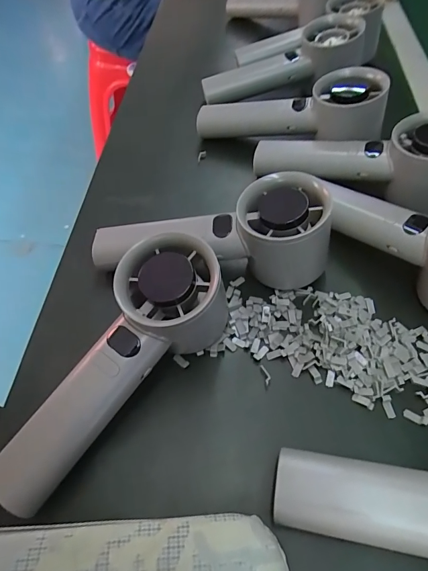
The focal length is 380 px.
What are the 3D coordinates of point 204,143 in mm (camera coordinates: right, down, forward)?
(-9, -133, 355)

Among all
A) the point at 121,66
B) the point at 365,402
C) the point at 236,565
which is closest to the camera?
the point at 236,565

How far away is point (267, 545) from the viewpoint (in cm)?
16.0

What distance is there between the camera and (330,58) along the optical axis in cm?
36.1

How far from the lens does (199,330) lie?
0.779ft

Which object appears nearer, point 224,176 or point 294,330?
point 294,330

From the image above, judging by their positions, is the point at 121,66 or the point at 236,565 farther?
the point at 121,66

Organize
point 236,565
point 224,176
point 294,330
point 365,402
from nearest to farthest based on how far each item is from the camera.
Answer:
point 236,565 < point 365,402 < point 294,330 < point 224,176

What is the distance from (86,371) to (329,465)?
131 millimetres

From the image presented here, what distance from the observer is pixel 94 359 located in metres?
0.20

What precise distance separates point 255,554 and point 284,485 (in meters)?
0.03

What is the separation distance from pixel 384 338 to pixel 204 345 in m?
0.11

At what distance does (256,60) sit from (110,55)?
0.78 metres

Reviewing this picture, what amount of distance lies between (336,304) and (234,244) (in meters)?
0.08

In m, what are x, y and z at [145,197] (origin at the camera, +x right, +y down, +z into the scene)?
(-0.056, -0.073, 0.312)

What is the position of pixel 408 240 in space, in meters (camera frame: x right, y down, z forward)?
(0.125, -0.029, 0.243)

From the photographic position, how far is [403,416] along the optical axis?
0.21 meters

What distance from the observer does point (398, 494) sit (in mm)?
168

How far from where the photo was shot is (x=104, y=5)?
0.85 m

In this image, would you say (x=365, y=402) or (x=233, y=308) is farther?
(x=233, y=308)

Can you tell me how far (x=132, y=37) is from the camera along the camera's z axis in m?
0.92

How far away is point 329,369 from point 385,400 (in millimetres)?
34

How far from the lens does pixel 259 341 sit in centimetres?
24.2
